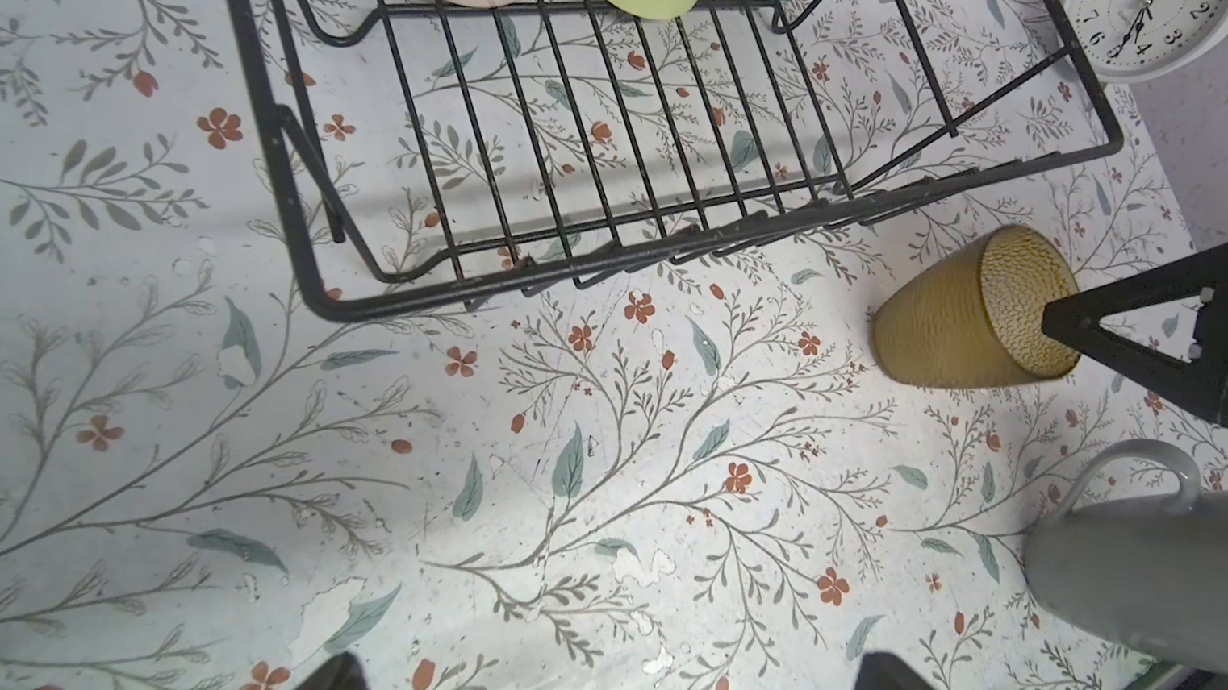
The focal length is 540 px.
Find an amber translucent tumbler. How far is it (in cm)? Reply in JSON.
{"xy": [957, 328], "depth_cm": 27.0}
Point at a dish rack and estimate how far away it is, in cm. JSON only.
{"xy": [494, 254], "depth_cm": 26.0}
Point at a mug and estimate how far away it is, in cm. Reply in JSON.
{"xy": [1193, 576], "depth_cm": 24.7}
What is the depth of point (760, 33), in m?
0.351
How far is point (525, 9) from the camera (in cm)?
29.0
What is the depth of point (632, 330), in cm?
27.5
